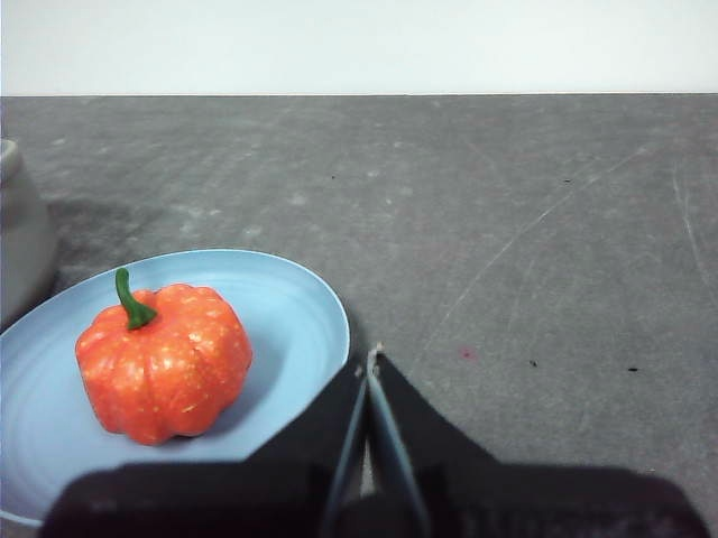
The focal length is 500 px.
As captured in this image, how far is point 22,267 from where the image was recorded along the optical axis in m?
0.303

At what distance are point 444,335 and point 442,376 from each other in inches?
1.31

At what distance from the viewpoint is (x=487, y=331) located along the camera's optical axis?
1.023 ft

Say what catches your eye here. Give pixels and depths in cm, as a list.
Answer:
- blue plate (291, 303): 33.2 cm
- pumpkin (162, 361): 22.7 cm

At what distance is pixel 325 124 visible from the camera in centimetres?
64.2

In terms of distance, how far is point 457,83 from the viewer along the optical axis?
0.720 m

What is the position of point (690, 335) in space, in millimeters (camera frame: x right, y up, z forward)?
(190, -40, 300)

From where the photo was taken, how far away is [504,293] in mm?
341

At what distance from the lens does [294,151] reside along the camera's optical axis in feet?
1.870

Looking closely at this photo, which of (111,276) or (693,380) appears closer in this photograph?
(693,380)

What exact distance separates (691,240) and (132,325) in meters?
0.384

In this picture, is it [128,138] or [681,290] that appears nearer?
[681,290]

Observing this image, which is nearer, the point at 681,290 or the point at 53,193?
the point at 681,290

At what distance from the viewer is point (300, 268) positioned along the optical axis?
0.333 m

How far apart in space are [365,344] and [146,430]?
12.7 centimetres

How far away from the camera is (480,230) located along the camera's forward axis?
16.12 inches

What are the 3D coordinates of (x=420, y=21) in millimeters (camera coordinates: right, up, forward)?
(70, 330, 681)

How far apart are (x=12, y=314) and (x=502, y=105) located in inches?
23.07
